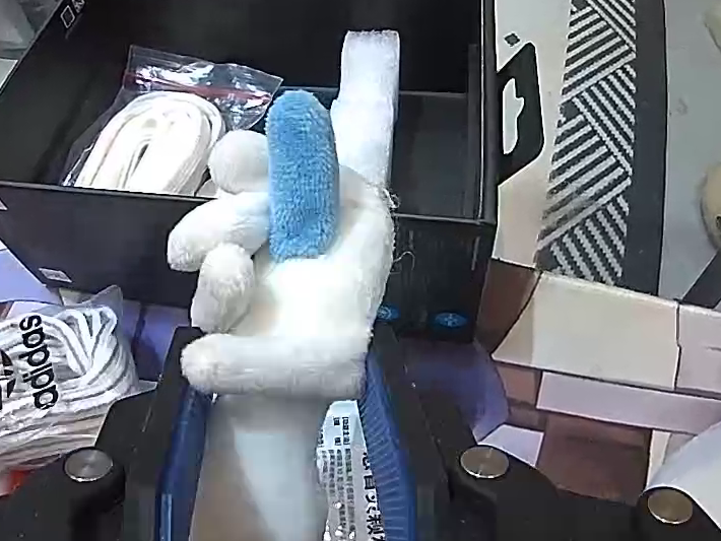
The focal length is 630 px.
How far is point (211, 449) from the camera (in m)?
0.106
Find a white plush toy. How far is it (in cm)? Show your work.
Location: (289, 327)
Edge pixels: (191, 314), (374, 319)
Size in pixels = √((374 - 191)² + (319 - 314)²) = 183 px
Physical size ≈ 3.4 cm
Depth = focal length · physical size / size in pixels = 630 · 3.4 / 183 = 11.7 cm
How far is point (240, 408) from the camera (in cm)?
10.7
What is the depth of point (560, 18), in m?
0.857
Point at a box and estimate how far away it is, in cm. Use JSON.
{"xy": [278, 15], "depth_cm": 24.9}
